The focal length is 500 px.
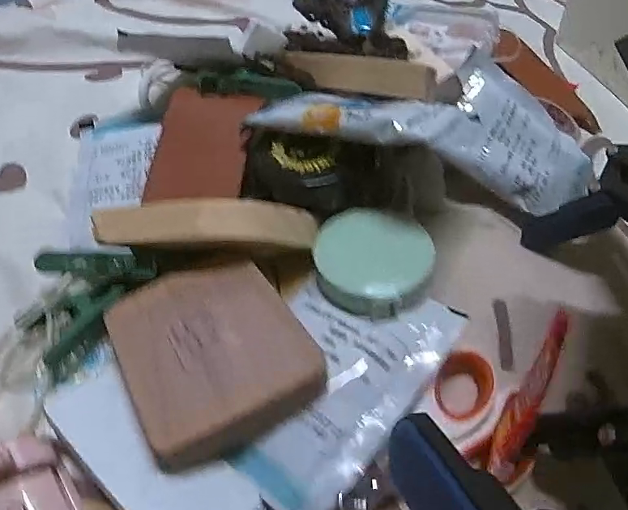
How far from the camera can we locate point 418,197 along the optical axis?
25.6 cm

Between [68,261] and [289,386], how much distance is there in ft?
0.359

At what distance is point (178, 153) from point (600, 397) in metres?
0.236

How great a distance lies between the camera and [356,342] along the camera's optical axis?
0.603 feet

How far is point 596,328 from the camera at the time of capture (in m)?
0.228

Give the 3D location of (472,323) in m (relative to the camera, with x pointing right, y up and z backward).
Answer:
(0.074, -0.030, -0.220)

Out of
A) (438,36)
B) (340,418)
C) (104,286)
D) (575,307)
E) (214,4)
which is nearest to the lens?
(340,418)

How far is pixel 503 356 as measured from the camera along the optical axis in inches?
8.36

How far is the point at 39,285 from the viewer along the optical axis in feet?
0.644

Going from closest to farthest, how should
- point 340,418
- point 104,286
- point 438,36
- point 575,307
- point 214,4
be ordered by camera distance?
point 340,418 < point 104,286 < point 575,307 < point 438,36 < point 214,4

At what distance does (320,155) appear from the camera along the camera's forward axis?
0.222 m

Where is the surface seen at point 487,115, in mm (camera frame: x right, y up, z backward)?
(100, 77, -263)

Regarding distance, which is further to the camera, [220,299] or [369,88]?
[369,88]

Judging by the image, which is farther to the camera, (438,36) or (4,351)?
(438,36)

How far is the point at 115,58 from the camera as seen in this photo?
30.7cm

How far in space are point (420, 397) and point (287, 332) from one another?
0.057 meters

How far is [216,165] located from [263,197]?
0.027 m

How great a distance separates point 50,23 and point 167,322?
269 millimetres

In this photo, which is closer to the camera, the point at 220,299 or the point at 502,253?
the point at 220,299

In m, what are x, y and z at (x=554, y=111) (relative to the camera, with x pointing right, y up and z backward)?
(0.168, 0.095, -0.303)

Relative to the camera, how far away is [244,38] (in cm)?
25.4

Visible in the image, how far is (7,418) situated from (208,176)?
136mm

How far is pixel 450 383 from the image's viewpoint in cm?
20.4
